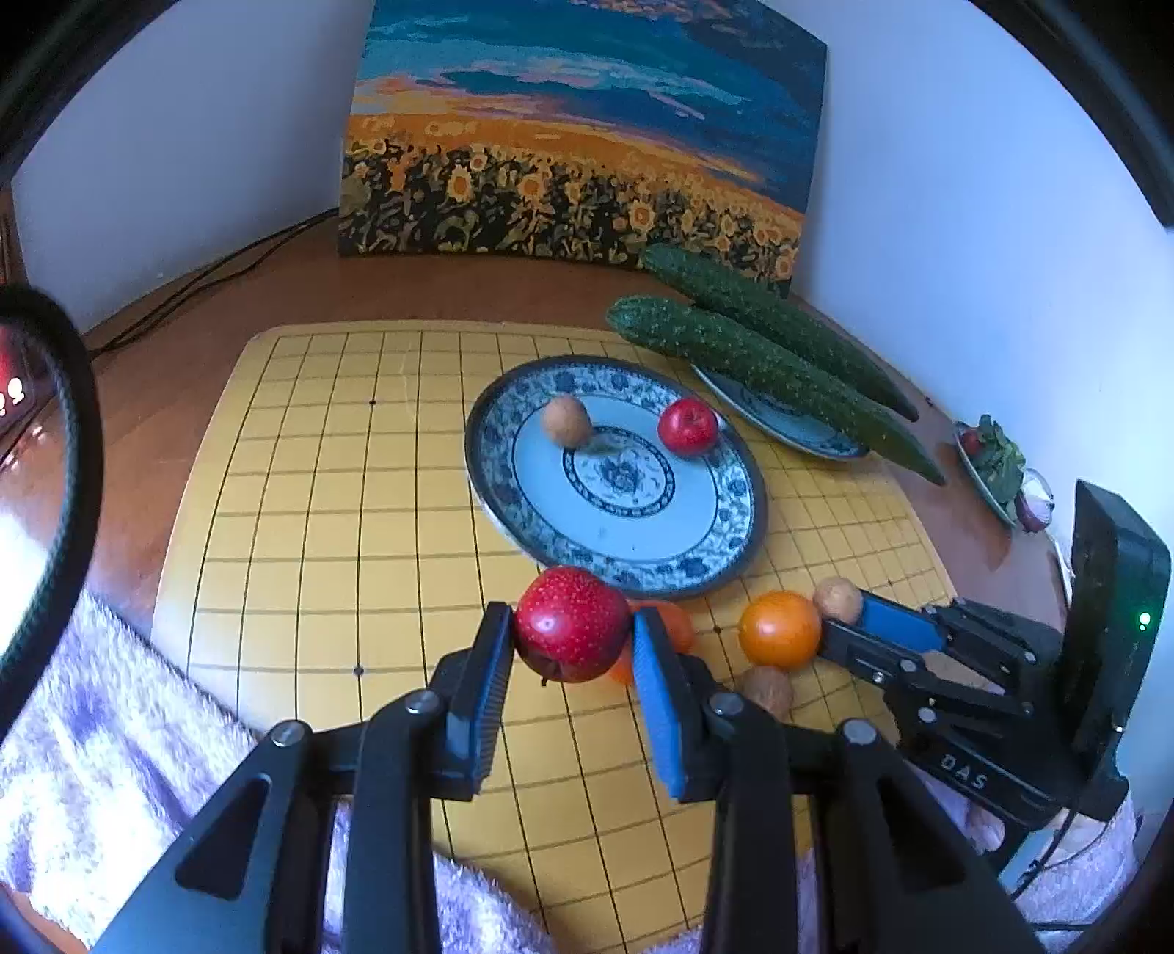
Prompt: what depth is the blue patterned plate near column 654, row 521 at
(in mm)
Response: 201 mm.

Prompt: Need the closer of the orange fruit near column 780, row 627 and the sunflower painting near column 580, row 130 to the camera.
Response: The orange fruit.

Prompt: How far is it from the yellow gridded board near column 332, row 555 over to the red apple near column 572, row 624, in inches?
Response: 4.2 in.

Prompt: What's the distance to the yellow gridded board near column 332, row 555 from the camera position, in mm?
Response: 158 mm.

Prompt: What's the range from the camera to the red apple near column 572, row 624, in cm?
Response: 10.7 cm.

